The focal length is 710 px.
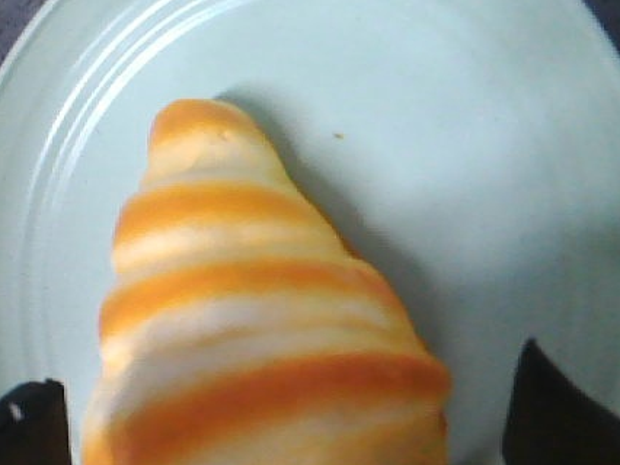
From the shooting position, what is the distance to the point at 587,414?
0.097 metres

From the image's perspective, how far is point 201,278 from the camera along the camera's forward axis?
0.142 meters

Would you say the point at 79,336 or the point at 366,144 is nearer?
the point at 366,144

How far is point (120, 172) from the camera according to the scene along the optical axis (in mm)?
217

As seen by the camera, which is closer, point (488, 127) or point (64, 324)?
point (488, 127)

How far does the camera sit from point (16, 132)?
21.9 cm

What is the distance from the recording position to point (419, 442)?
0.132 metres

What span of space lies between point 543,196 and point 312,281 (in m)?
0.054

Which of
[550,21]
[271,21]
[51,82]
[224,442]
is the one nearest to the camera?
[224,442]

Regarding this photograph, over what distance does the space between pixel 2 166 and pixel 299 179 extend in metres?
0.097

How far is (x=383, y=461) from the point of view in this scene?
0.417ft

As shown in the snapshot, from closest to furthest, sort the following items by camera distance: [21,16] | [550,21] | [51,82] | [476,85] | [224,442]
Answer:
[224,442]
[550,21]
[476,85]
[51,82]
[21,16]

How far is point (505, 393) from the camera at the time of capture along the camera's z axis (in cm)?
15.9

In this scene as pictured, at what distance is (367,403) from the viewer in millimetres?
127

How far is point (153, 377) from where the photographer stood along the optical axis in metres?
0.134

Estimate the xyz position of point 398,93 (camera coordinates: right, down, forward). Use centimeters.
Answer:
(2.2, -3.4, 17.9)

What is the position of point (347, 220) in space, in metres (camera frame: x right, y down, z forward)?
(0.009, -0.003, 0.184)

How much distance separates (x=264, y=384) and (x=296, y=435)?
0.40 inches

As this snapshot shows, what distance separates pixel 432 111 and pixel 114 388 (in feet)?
0.318

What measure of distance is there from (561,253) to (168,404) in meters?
0.085

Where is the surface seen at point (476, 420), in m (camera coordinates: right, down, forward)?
(0.037, 0.042, 0.161)

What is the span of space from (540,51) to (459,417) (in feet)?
0.265

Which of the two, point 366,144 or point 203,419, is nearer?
point 203,419
